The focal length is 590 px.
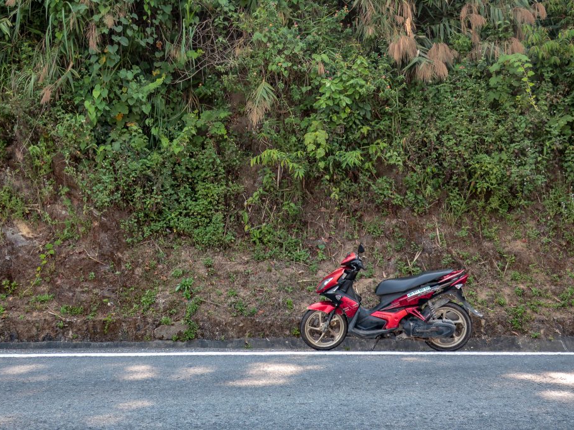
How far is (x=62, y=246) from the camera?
9976 millimetres

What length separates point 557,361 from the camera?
673cm

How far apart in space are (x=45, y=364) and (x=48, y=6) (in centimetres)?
699

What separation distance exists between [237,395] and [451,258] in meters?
5.81

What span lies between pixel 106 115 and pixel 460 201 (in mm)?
6602

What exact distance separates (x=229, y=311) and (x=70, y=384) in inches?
131

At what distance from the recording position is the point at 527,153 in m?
10.5

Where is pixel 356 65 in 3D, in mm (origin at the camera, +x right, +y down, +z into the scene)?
(1229, -2651, 10466)

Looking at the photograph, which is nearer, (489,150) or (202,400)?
(202,400)

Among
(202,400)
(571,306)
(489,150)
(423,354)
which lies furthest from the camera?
(489,150)

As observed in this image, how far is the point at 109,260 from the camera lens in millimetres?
9908

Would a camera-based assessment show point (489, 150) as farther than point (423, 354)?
Yes

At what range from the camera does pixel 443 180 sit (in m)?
10.8

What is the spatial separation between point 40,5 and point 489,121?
341 inches

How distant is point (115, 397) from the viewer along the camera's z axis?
520cm

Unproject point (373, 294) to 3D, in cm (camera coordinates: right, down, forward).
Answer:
(136, 126, 927)

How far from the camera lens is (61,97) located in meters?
10.9

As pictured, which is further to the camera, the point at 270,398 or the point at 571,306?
the point at 571,306

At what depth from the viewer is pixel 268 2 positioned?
10.5 m

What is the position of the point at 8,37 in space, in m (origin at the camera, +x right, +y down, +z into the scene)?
(-5.21, -3.32, 10.89)

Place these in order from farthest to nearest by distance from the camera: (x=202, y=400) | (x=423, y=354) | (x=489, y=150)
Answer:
(x=489, y=150) → (x=423, y=354) → (x=202, y=400)

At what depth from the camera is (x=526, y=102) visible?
10.9 metres

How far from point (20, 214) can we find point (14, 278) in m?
1.38
